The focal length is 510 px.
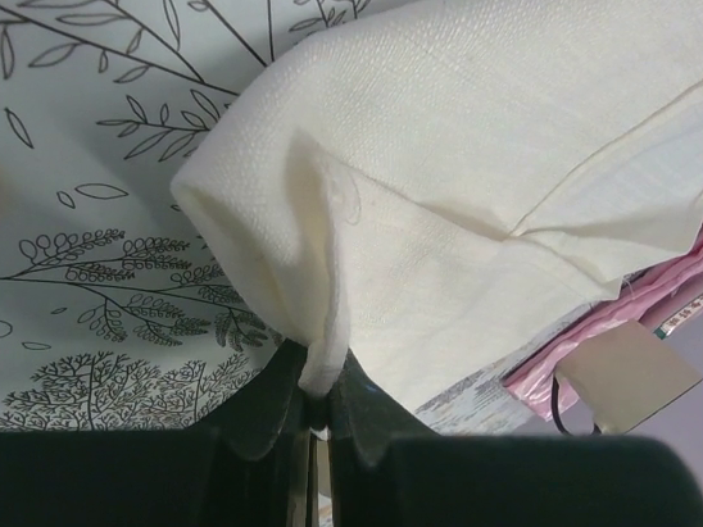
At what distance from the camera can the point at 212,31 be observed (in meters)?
0.08

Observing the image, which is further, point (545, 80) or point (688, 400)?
point (688, 400)

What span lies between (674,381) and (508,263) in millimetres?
306

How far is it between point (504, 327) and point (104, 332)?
0.21 m

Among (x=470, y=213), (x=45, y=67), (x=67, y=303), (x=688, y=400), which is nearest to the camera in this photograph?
(x=45, y=67)

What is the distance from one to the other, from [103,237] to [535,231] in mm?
170

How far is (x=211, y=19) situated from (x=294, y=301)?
0.227 ft

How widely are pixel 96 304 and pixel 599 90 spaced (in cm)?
15.2

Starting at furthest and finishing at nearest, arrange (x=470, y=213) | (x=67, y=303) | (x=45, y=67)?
(x=470, y=213)
(x=67, y=303)
(x=45, y=67)

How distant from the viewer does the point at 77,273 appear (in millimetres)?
100

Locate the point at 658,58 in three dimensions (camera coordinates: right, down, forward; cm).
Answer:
(9.4, -6.2, 16.0)

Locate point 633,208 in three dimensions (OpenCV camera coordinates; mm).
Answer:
(143, -28, 263)

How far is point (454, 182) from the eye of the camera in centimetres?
15.2

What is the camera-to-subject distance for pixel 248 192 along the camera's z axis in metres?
0.10

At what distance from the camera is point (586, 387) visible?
45.7cm

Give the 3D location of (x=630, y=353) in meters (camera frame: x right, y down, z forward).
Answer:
(0.240, 0.078, 0.441)

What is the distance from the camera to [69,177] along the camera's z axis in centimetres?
8.5

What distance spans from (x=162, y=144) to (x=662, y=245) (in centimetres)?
32.9

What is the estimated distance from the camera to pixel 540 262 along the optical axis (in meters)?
0.24

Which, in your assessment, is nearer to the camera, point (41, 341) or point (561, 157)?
point (41, 341)

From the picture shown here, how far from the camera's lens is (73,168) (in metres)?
0.08

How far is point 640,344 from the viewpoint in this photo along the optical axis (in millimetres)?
445

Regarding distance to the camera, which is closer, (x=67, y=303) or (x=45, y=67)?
(x=45, y=67)
